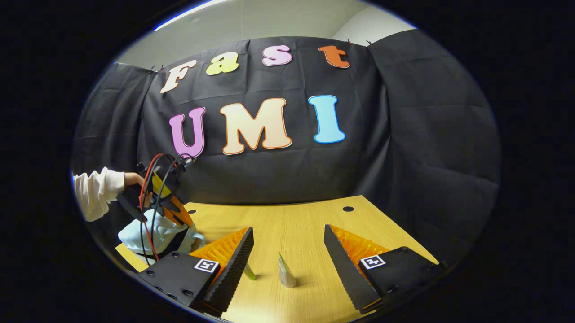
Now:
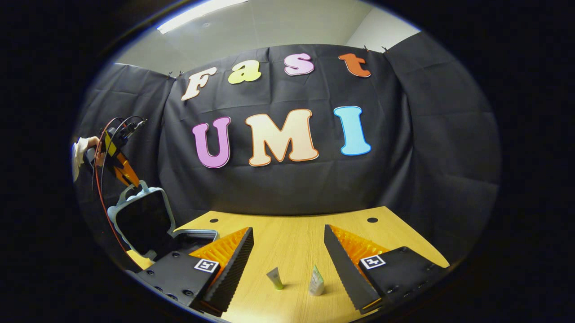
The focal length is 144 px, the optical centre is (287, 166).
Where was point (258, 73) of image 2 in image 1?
[236, 64]
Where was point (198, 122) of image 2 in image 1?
[175, 113]
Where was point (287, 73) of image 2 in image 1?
[264, 64]
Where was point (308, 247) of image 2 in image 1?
[282, 235]
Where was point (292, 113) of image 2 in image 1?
[266, 102]
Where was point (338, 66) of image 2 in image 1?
[316, 57]
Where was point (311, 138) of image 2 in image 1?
[284, 126]
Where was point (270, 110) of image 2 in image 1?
[245, 99]
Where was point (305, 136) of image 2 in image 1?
[278, 124]
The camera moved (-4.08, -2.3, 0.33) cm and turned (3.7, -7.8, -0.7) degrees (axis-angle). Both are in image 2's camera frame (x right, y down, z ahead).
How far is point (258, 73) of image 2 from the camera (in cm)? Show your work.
Match in image 1: (236, 64)
Lens distortion: too large to triangulate
Depth ≈ 79.7 cm
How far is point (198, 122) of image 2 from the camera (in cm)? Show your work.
Match in image 1: (175, 113)
Lens distortion: too large to triangulate
Depth ≈ 83.6 cm
